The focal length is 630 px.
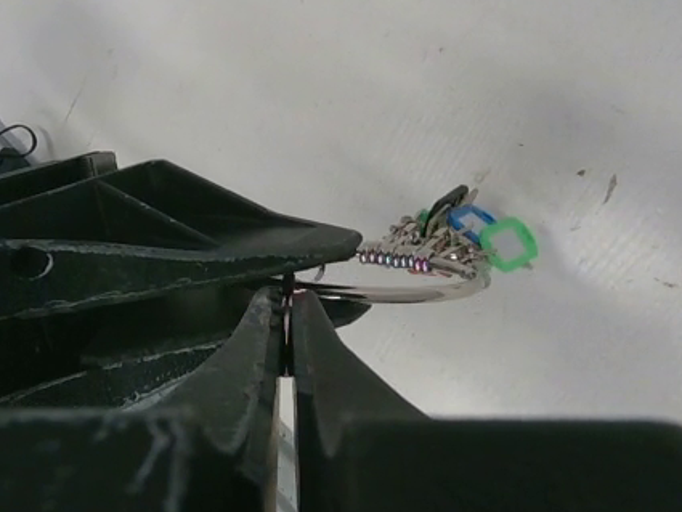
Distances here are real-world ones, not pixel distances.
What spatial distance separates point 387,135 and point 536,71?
0.09m

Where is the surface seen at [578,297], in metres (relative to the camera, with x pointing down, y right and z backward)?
(0.021, 0.123, -0.335)

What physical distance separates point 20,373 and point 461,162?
10.82 inches

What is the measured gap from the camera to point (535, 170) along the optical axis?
0.35m

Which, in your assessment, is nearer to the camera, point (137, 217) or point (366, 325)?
point (137, 217)

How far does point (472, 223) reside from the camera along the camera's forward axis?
358 mm

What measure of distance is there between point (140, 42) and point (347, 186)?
23.3cm

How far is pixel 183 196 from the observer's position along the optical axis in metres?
0.19

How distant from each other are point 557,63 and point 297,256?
0.827 ft

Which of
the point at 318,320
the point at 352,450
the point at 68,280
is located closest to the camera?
the point at 352,450

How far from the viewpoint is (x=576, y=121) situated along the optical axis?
0.34 m

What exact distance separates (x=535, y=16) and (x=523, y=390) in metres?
0.21

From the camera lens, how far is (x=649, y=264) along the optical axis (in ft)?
1.05

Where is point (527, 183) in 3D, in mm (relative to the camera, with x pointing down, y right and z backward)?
(-40, 102, -349)

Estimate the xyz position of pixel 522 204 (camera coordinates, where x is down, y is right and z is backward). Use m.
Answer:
(-0.029, 0.099, -0.350)

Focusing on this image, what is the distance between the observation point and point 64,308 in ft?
0.48

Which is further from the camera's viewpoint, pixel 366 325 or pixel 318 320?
pixel 366 325

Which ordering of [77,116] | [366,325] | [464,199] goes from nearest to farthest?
[464,199] → [366,325] → [77,116]

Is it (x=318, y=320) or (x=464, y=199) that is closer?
(x=318, y=320)

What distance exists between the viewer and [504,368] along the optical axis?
35.2 centimetres

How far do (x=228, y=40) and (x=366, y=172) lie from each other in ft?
0.51

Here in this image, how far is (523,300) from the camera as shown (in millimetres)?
348

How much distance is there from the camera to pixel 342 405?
0.267 feet
